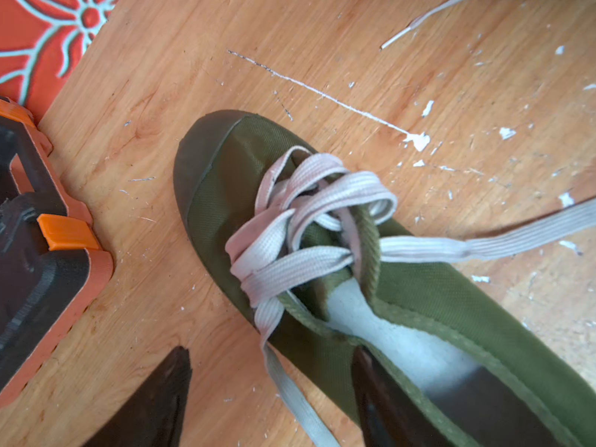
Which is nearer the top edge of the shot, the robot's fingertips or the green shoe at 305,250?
the green shoe at 305,250
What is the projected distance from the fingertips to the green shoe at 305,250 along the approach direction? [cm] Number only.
1.5
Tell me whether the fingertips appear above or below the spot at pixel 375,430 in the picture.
above
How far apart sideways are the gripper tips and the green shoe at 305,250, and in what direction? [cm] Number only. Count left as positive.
-1.4
